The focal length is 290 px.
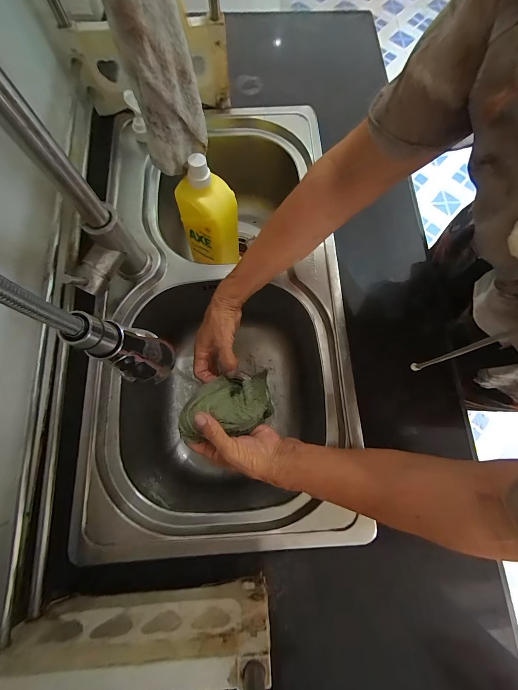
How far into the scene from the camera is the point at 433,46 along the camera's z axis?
0.671ft

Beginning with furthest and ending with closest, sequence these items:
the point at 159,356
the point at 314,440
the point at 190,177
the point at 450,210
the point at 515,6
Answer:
the point at 450,210, the point at 314,440, the point at 190,177, the point at 159,356, the point at 515,6

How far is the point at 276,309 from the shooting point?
0.558m

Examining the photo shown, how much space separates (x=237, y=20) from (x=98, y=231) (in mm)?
635

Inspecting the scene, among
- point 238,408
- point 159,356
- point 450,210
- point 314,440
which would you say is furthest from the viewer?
point 450,210

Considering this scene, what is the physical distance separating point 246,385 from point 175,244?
40.7 cm

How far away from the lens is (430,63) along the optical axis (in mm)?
206

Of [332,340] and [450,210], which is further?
[450,210]

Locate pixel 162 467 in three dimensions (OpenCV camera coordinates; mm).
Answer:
(-158, 202, 468)

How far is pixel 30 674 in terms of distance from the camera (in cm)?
22.3

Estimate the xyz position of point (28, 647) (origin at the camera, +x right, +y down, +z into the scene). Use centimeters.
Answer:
(-20.2, 26.6, 25.0)

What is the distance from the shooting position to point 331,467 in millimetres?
314

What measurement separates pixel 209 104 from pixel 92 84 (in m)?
0.199

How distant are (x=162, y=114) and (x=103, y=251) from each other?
0.587ft

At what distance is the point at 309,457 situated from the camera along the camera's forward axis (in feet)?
1.087

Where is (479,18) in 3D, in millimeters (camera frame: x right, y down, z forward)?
(140, -207, 181)

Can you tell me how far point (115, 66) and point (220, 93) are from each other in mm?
174

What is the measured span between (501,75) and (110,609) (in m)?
0.544

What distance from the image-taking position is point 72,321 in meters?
0.162

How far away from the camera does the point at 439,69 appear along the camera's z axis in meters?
0.201

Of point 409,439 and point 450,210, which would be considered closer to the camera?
point 409,439

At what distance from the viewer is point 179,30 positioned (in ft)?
0.975

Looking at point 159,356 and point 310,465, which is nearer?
point 159,356
